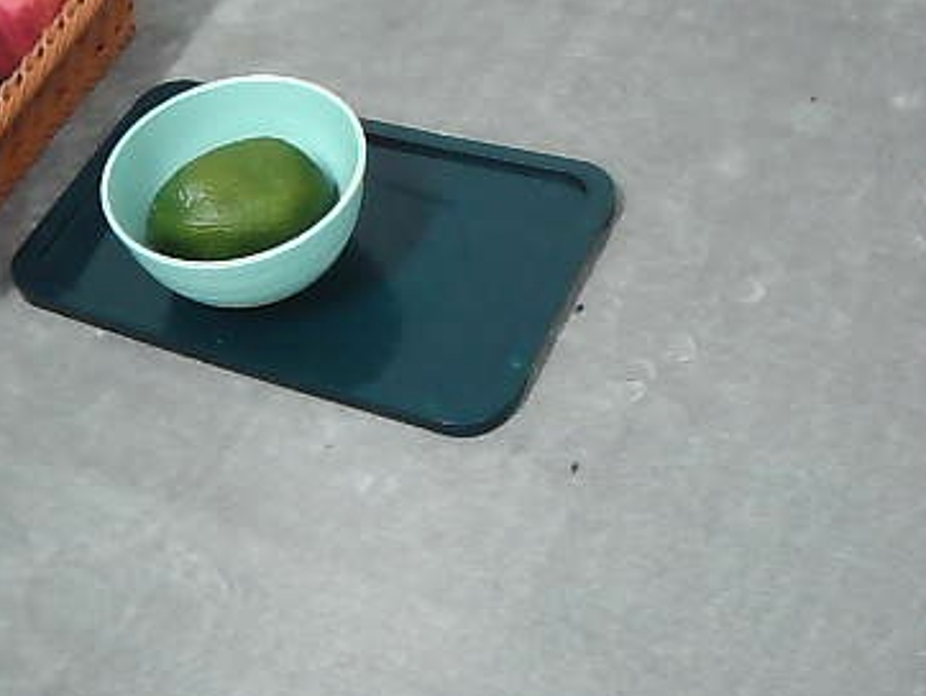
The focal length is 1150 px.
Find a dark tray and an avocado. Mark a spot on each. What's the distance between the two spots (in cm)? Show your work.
Dark tray: at (482, 305), depth ≈ 51.9 cm
Avocado: at (239, 198), depth ≈ 51.4 cm
Gap in the image plane ≈ 11.9 cm
Depth gap = 51.9 − 51.4 = 0.5 cm
Distance = √(gap in the image plane² + depth gap²) = √(11.9² + 0.5²) = 11.9 cm
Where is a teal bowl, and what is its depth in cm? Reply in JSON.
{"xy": [259, 280], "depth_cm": 49.6}
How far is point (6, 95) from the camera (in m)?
0.564
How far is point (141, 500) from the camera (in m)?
0.496
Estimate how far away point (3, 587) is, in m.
0.483
